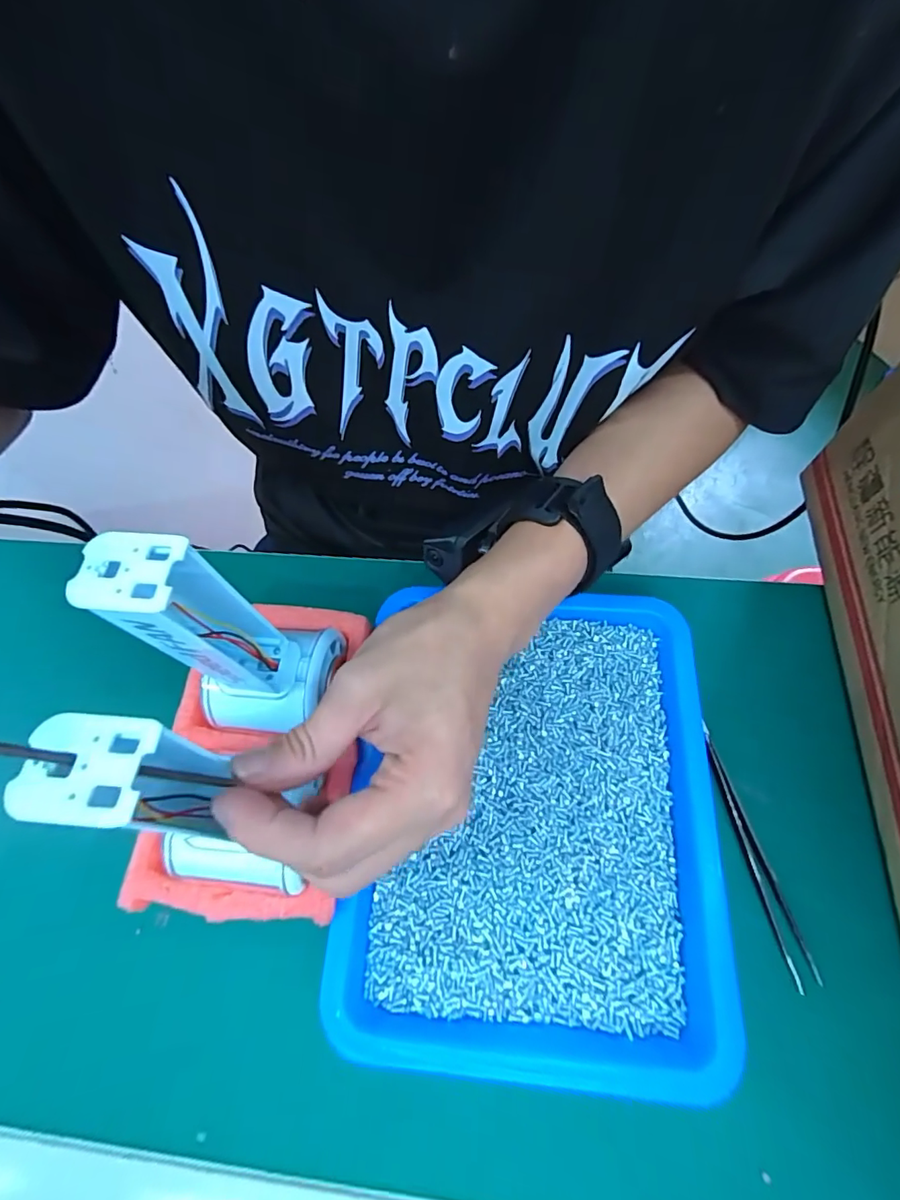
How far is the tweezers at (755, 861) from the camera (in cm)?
24.8
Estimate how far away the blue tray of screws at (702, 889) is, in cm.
25.3
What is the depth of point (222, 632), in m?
0.18
